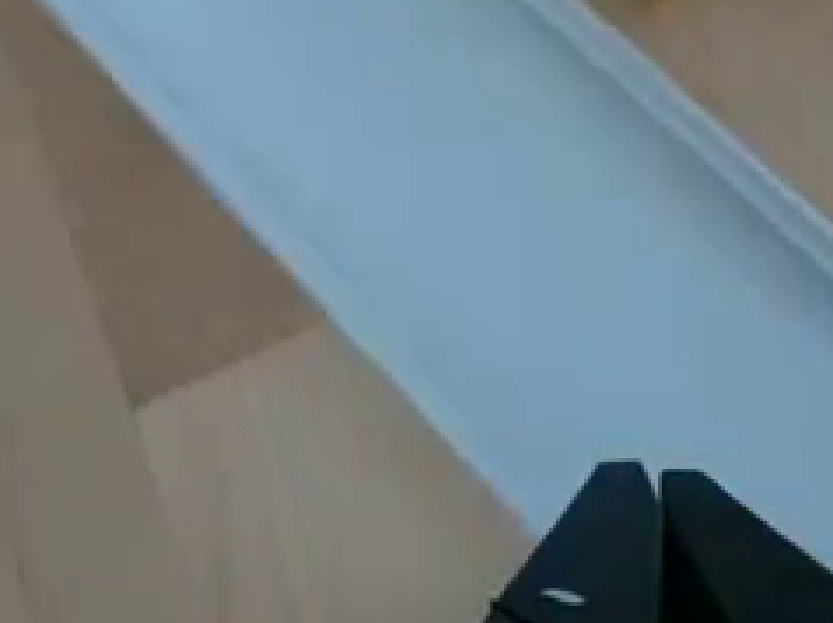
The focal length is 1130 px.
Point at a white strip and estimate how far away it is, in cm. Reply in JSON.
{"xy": [610, 306], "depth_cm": 14.3}
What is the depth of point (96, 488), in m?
0.147
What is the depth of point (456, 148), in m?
0.152
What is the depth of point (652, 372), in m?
0.140
